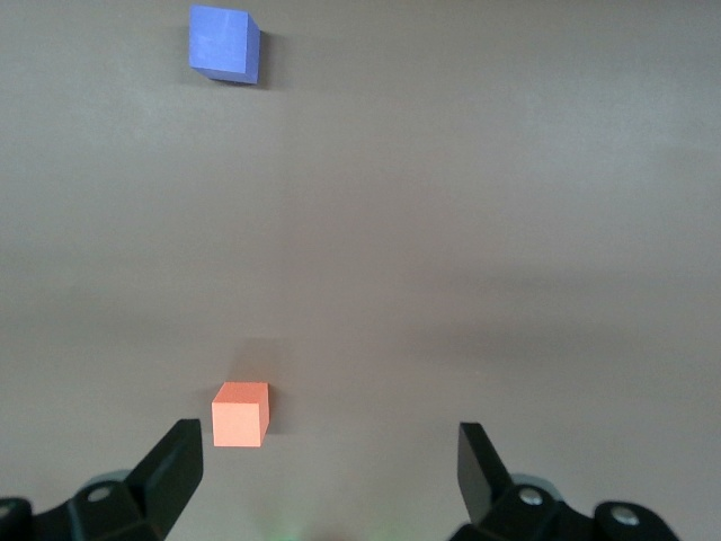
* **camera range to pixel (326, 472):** 25.1 in
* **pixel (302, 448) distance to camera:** 24.7 in
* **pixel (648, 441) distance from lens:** 25.2 in
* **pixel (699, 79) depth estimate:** 20.9 in
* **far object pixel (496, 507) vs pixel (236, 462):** Pixel (236, 462)
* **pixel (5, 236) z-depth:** 21.6 in
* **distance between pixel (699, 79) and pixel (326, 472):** 28.2 in
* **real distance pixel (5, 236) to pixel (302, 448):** 18.9 in
